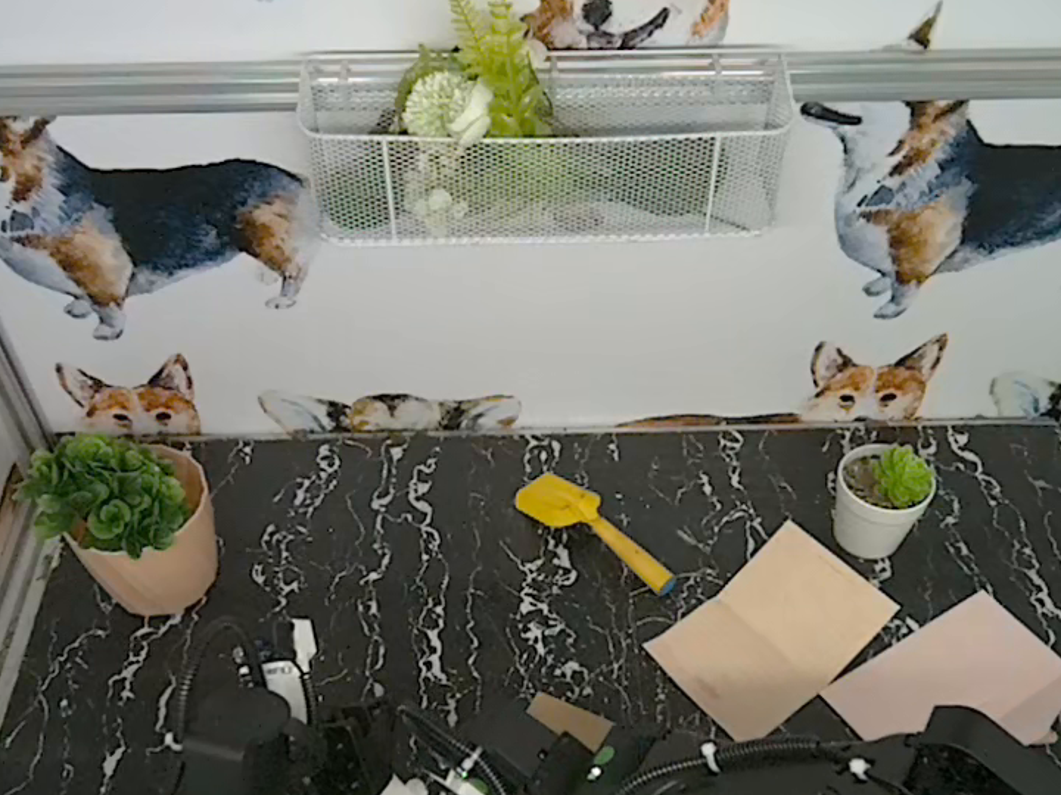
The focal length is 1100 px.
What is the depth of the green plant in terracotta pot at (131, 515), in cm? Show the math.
Real size ≈ 18.9 cm
Opposite edges: (55, 439), (207, 591)
Size in the image = √((207 − 55)² + (591 − 439)²) = 215 px
Depth = focal length × real size / size in the image = 1100 × 18.9 / 215 = 96.7 cm
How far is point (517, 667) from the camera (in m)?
1.046
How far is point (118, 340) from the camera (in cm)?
117.0
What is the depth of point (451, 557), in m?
1.138
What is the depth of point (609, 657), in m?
1.051
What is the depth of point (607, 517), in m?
1.151
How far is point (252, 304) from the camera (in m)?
1.134
